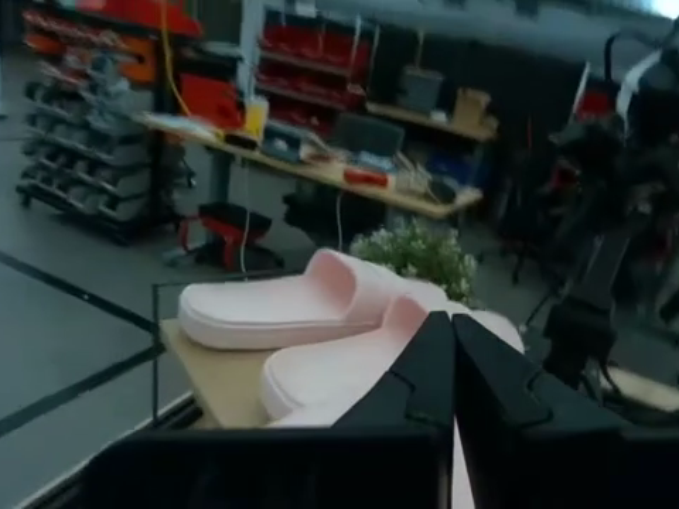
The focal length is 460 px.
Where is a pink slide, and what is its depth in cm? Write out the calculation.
Position in the image: (310, 308)
Endpoints: (187, 333), (397, 275)
Span in the image = sqrt((397 - 187)^2 + (333 - 275)^2) = 218 px
Real span: about 18.6 cm
Depth = focal length * real span / span in the image = 460 * 18.6 / 218 = 39.2 cm
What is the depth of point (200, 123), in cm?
240.3
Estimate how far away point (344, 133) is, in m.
2.793
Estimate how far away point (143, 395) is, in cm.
163.5
